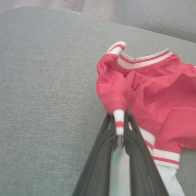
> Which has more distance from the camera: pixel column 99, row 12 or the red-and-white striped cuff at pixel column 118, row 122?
Pixel column 99, row 12 is further away.
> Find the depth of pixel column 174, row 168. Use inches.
About 5.3 in.
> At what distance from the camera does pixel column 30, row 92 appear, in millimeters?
It's 188 mm away.
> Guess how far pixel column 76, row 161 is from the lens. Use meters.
That's 0.146 m.
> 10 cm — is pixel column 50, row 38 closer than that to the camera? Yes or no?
No
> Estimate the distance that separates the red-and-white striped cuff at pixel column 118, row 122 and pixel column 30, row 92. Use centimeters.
They're about 14.5 cm apart.
